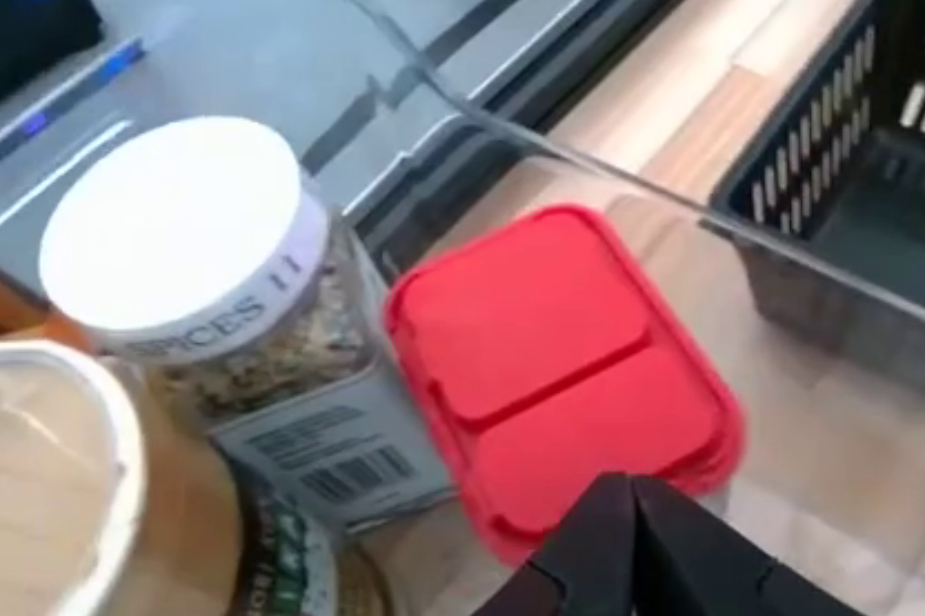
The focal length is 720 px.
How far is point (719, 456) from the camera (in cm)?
11.5
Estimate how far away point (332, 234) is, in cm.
13.0
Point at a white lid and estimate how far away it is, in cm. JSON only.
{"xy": [187, 227], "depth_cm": 11.5}
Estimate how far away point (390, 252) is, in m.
0.238
